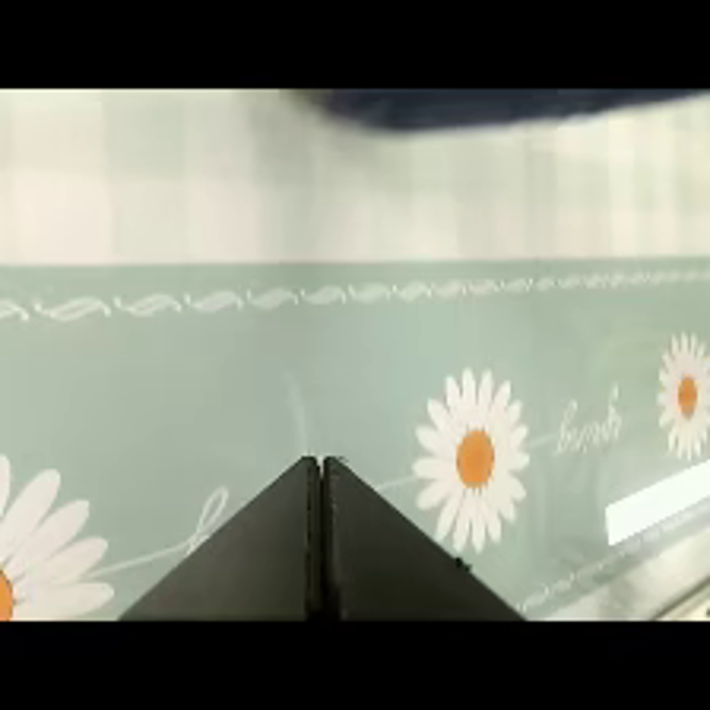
the spot at [293, 458] distance from viewpoint (mm) = 389
Distance (the spot at [438, 331], the spot at [293, 458]) (mm) = 132
distance the spot at [112, 537] to the spot at [83, 271] (mm) = 113
